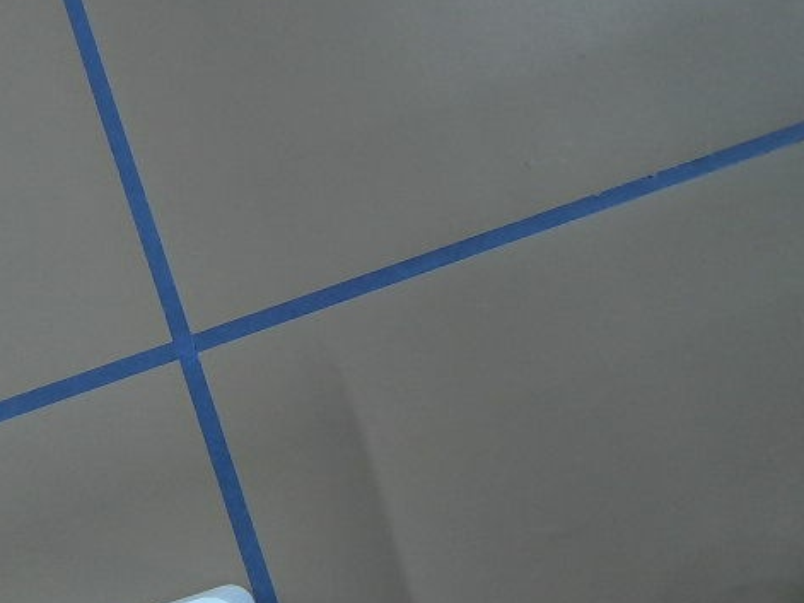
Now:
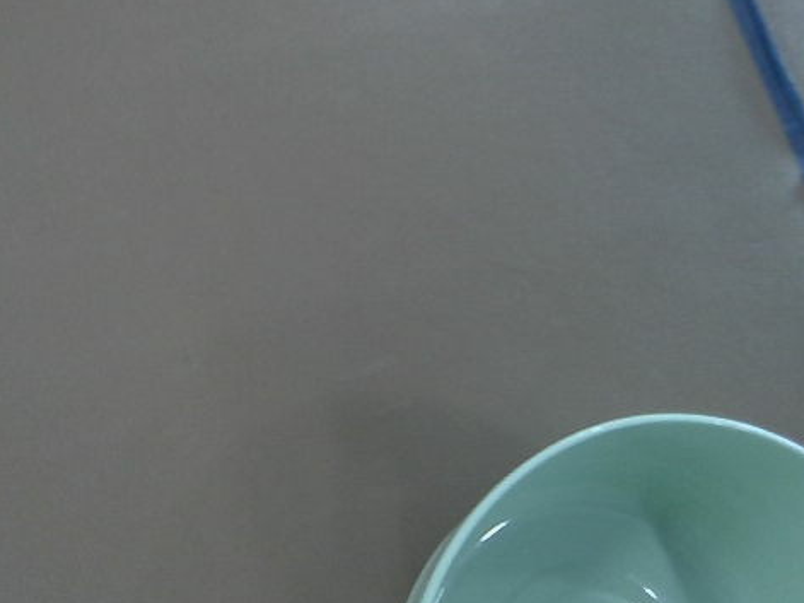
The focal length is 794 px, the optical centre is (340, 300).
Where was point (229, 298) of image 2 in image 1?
[680, 467]
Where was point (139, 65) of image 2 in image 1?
[611, 339]
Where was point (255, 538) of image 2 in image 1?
[713, 594]
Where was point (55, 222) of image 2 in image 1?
[585, 434]
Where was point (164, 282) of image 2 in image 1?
[646, 462]
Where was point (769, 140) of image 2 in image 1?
out of view
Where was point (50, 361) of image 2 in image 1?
[597, 509]
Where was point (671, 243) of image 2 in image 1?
out of view
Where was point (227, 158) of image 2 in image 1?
[666, 387]
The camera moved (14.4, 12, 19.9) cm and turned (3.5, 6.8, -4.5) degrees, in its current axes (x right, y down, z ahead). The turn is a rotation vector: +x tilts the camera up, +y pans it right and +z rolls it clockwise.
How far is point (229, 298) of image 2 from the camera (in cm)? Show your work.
In image 1: (680, 467)
Lens distortion: small
Without the rotation = (680, 467) rotated by (-3.5, -6.8, 4.5) degrees = (562, 532)
Parallax in x = 562 − 229 = 333 px
Pixels from centre = 562 − 340 = 222 px
Depth = (focal length × move right − pixels from centre × move ahead) / parallax = (794 × 14.4 − 222 × 19.9) / 333 = (11433.6 − 4417.8) / 333 = 7015.8 / 333 = 21.1 cm
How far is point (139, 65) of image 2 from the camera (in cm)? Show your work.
In image 1: (611, 339)
Lens distortion: small
Without the rotation = (611, 339) rotated by (-3.5, -6.8, 4.5) degrees = (505, 403)
Parallax in x = 505 − 139 = 366 px
Pixels from centre = 505 − 340 = 165 px
Depth = (focal length × move right − pixels from centre × move ahead) / parallax = (794 × 14.4 − 165 × 19.9) / 366 = (11433.6 − 3283.5) / 366 = 8150.1 / 366 = 22.3 cm
